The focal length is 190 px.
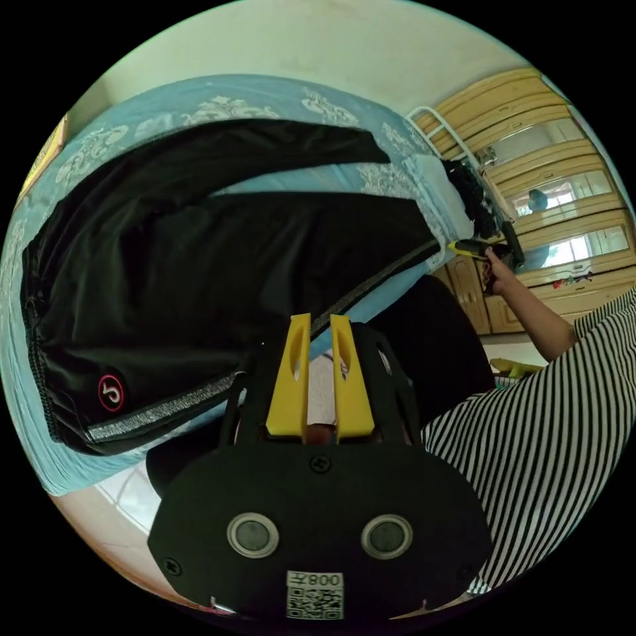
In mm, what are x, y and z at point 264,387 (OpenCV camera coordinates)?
(-24, 27, 75)

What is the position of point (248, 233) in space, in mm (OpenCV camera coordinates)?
(-93, -115, 213)

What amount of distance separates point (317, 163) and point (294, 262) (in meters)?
0.229

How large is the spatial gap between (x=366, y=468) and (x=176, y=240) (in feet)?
0.871

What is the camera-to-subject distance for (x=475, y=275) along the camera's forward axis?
3.364 ft

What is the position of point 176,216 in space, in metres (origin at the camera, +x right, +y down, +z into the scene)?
(-0.181, -0.133, 0.168)

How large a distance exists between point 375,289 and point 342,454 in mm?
289

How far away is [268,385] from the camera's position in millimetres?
76

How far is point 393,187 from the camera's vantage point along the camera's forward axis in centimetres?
39.1

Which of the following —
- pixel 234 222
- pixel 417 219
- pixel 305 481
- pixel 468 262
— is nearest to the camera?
pixel 305 481

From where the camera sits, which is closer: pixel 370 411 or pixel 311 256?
pixel 370 411

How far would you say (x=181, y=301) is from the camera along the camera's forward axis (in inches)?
6.76

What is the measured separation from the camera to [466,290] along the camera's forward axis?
3.745ft

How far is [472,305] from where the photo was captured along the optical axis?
1148 mm

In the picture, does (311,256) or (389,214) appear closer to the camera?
(311,256)

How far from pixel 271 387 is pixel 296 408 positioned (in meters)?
0.015

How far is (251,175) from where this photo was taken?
221mm

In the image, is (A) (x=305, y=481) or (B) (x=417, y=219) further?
(B) (x=417, y=219)

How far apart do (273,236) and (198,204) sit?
0.114 meters

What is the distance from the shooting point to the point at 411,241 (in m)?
0.368

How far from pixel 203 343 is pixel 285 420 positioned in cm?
16.7

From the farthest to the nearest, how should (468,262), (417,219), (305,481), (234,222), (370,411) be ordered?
(468,262), (417,219), (234,222), (370,411), (305,481)

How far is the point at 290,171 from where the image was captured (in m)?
0.255
